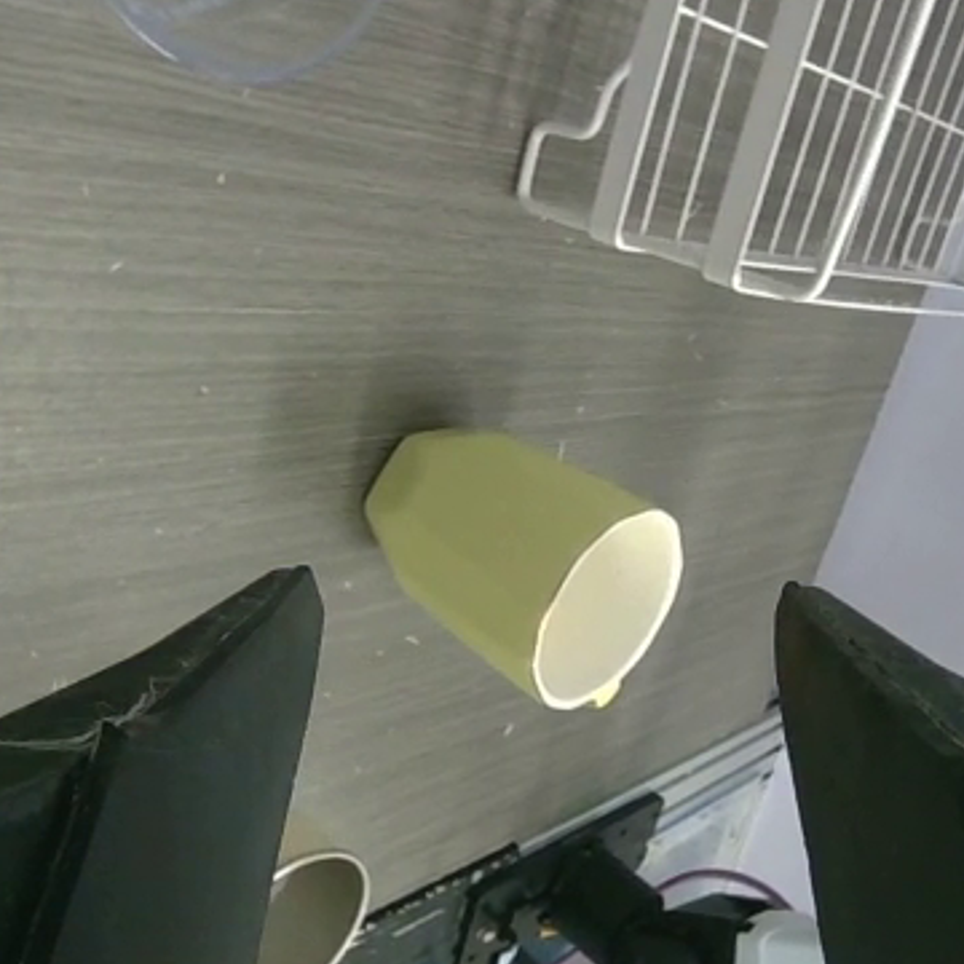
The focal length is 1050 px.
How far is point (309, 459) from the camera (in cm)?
40.0
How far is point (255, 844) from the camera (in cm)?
11.9
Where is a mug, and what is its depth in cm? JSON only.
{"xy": [520, 595], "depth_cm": 36.2}
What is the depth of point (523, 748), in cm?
61.4
